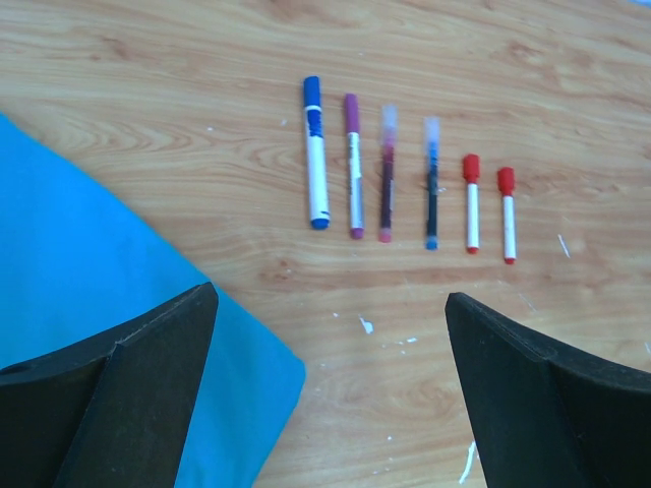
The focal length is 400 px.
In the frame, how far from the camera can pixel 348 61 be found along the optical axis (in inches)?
15.68

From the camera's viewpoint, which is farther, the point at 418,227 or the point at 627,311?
the point at 627,311

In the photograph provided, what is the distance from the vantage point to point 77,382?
0.07 m

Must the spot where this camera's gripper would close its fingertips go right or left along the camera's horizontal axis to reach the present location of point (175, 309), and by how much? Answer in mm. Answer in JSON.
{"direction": "left", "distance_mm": 46}

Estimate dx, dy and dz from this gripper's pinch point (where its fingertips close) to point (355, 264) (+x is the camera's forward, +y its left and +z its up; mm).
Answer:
(187, -21, 4)

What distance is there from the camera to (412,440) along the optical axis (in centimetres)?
30.9

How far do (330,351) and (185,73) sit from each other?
0.26m

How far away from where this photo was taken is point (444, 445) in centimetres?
31.6

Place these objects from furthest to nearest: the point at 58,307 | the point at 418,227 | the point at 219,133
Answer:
the point at 418,227 > the point at 219,133 > the point at 58,307

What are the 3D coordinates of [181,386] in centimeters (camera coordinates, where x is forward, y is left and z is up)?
(11.8, 4.5, -4.2)

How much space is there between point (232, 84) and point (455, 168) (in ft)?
0.75

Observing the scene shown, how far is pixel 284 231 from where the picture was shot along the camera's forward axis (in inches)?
12.73

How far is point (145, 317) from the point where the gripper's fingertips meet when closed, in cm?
6.4

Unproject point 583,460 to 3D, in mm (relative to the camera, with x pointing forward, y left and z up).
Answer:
(67, -43, -36)

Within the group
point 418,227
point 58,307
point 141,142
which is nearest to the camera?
point 58,307

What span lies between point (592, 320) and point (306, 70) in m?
0.39

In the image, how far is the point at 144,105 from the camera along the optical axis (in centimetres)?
31.4

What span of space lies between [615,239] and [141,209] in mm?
499

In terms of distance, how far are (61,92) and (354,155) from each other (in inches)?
9.22

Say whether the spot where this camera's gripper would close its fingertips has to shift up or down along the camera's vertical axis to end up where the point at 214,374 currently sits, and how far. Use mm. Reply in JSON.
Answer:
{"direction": "down", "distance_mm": 60}

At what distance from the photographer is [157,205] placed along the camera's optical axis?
11.63 inches

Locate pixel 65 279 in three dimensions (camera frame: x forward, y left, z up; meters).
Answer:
(0.237, 0.160, -0.019)

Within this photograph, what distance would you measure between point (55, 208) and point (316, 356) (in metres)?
0.20

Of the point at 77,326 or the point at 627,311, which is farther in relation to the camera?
the point at 627,311

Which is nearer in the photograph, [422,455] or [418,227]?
[422,455]

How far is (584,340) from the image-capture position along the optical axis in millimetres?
398

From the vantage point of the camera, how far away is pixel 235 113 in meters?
0.34
